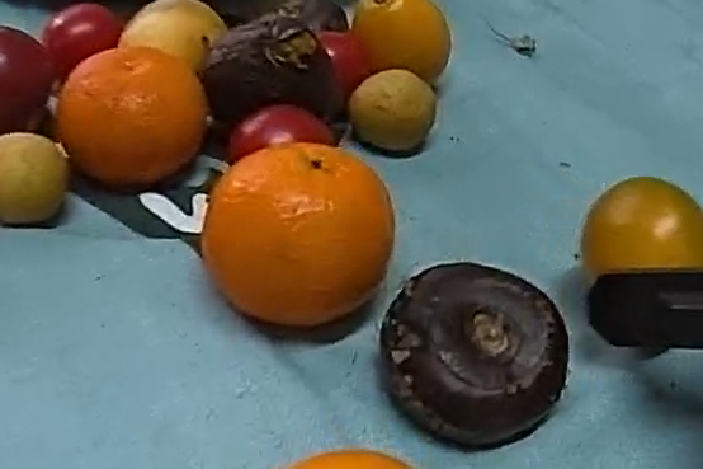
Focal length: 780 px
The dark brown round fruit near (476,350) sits 6.5 inches from the camera.
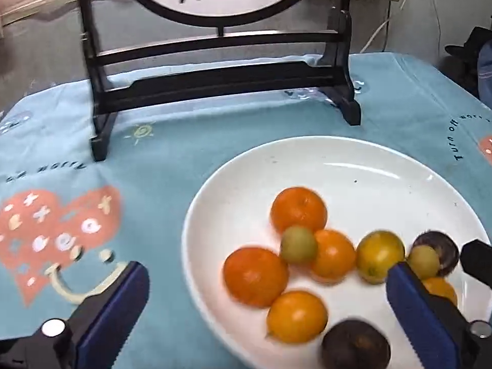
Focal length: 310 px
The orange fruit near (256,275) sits 7.5 inches from the camera.
